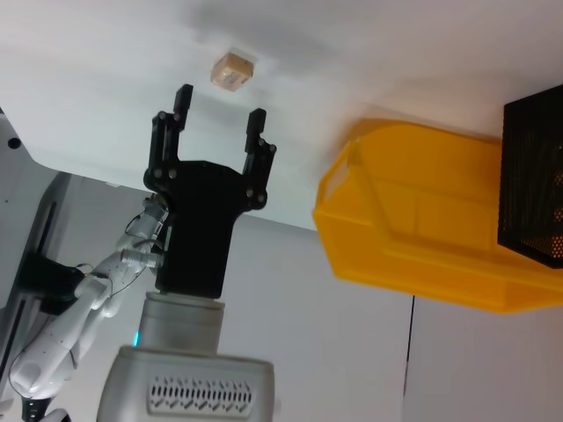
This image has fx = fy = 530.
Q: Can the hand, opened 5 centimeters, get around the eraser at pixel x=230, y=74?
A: Yes.
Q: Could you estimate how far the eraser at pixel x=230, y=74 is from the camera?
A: Approx. 40.5 centimeters.
